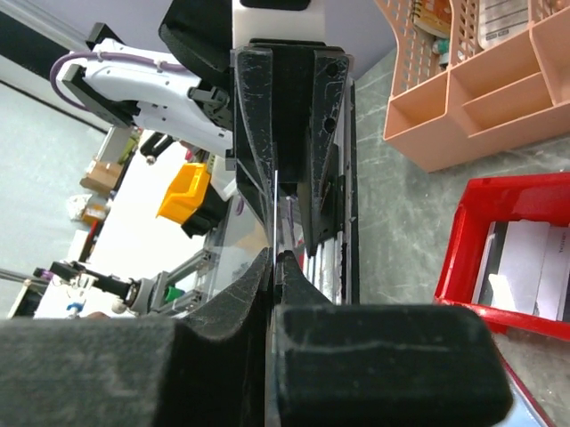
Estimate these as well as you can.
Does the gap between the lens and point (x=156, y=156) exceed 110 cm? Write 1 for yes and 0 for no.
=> 1
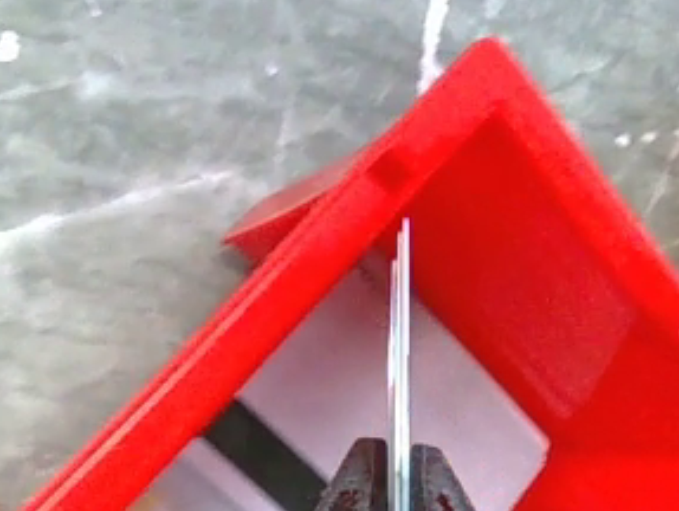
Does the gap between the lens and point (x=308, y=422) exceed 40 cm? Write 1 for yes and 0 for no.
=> 0
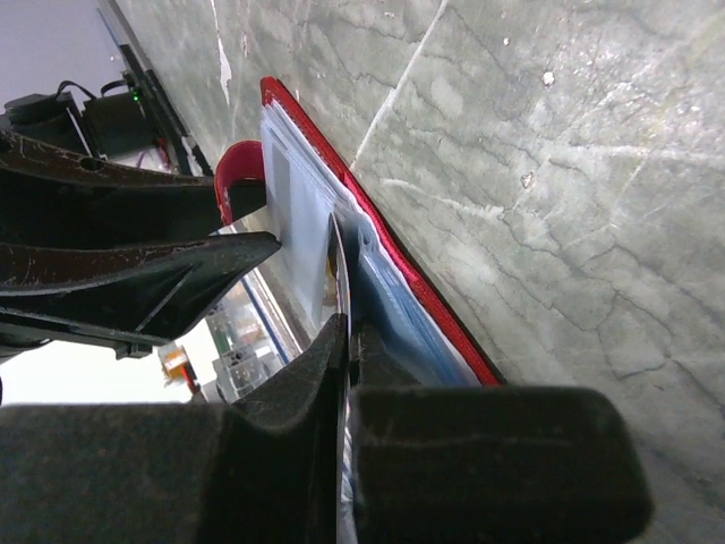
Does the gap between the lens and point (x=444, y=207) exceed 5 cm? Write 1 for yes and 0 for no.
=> 1
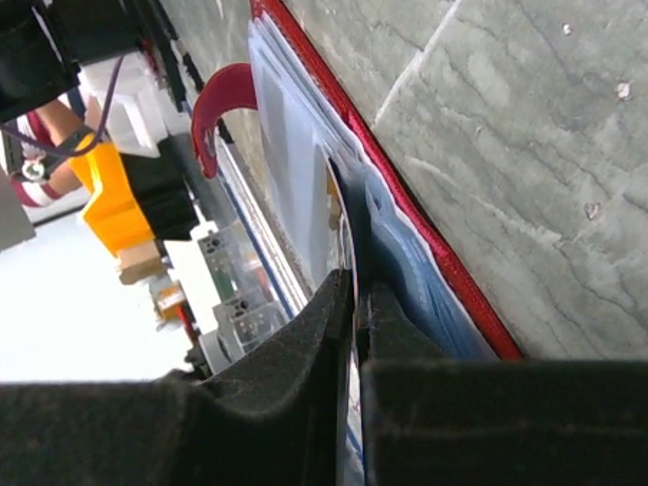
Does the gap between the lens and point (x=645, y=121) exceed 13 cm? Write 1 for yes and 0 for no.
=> 0
